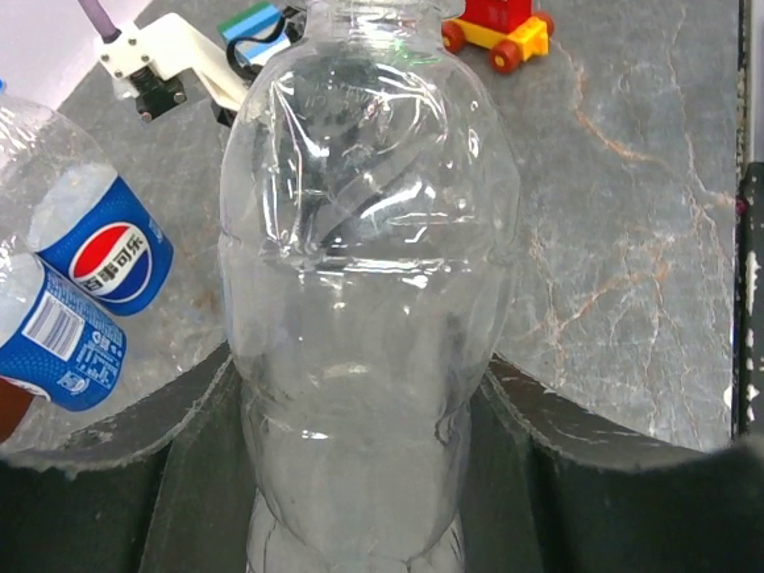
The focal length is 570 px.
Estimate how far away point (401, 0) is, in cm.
9.2
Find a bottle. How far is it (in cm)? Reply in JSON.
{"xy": [370, 181], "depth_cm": 8.4}
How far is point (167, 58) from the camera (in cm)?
26.6
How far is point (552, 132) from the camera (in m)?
0.454
